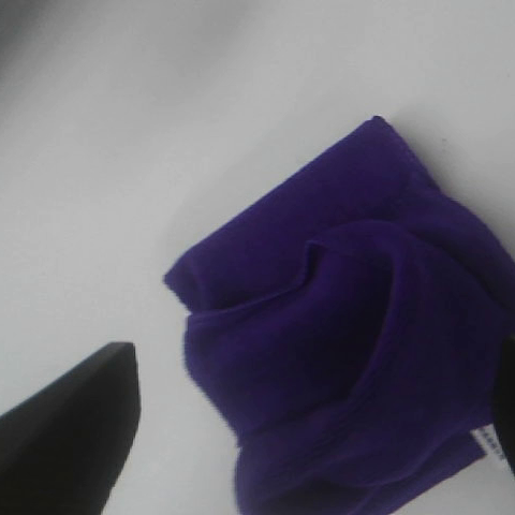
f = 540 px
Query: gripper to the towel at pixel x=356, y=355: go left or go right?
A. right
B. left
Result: A. right
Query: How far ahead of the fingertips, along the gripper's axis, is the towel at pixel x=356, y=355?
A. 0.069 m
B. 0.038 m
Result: A. 0.069 m
